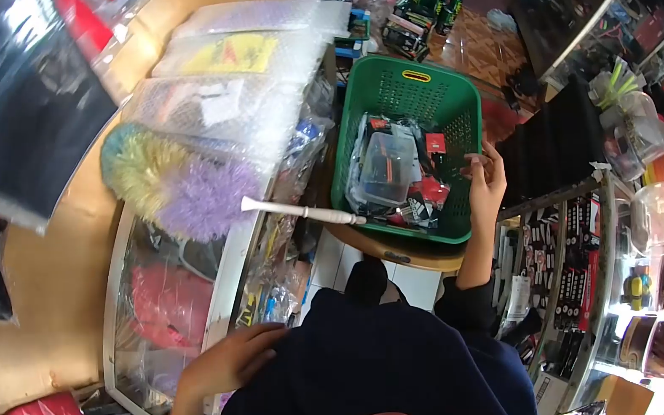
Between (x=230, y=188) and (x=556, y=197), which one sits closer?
(x=230, y=188)

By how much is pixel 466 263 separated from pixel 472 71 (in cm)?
131.4

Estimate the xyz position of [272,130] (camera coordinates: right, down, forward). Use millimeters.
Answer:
(-93, -120, 385)

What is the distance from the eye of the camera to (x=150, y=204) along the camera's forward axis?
1.079ft

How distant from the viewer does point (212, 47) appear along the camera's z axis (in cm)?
40.8

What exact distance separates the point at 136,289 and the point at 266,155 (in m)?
0.36

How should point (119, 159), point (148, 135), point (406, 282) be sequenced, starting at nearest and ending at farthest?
point (119, 159) → point (148, 135) → point (406, 282)

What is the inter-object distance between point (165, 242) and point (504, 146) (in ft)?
4.46

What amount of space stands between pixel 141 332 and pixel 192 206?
0.31 metres

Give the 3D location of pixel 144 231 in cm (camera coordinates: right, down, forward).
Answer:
(-41.4, 4.7, 46.2)

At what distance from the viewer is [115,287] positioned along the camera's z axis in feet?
1.22

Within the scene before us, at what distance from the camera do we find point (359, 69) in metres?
0.72

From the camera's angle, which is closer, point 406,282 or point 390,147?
point 390,147

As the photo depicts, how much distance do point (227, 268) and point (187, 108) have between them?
273 mm

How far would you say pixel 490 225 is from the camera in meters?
0.34

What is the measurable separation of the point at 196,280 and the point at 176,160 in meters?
0.23

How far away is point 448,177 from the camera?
0.88m

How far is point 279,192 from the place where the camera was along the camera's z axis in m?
0.55

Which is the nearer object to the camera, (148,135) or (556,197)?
(148,135)

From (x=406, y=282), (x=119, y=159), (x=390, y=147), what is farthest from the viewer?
(x=406, y=282)

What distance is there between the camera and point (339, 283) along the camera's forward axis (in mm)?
1322

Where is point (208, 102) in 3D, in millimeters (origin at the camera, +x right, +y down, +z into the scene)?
(-199, -173, 363)

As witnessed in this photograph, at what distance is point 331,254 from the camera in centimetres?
139.1
